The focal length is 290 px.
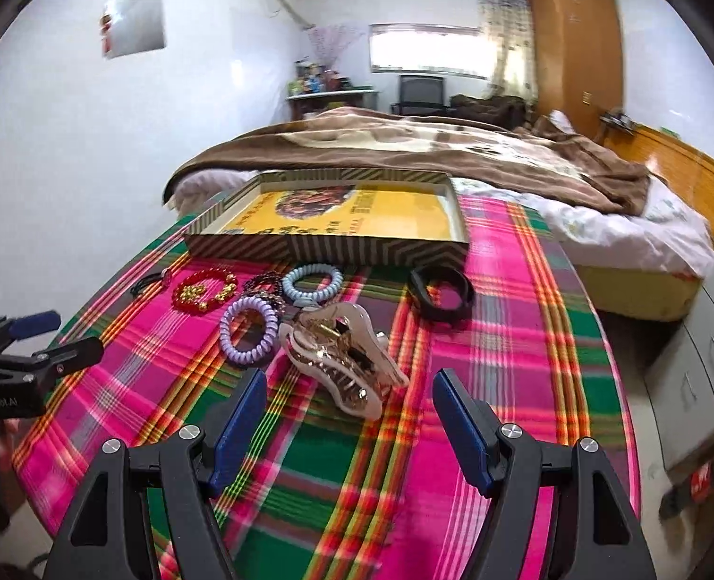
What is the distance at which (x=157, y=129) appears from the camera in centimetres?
110.9

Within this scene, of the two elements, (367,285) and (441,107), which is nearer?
(367,285)

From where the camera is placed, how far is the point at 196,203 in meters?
0.76

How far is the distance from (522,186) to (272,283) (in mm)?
726

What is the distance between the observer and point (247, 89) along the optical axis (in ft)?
5.51

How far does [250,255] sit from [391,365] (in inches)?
8.45

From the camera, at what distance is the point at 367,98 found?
219.2 cm

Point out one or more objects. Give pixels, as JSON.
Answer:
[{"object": "black band", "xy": [440, 292]}]

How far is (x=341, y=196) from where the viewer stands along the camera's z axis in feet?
1.41

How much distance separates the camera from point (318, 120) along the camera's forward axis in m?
1.08

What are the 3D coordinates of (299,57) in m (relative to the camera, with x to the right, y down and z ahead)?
(-0.542, -2.317, 2.160)

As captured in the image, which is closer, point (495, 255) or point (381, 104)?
point (495, 255)

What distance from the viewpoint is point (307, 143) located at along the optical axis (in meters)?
0.90

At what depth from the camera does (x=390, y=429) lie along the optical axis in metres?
0.16

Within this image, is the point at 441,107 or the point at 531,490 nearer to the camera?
the point at 531,490

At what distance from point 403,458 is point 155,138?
172.4 cm

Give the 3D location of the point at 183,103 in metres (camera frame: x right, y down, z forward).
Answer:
(-0.994, -1.100, 1.209)

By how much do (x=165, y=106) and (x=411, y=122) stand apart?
142.6 cm
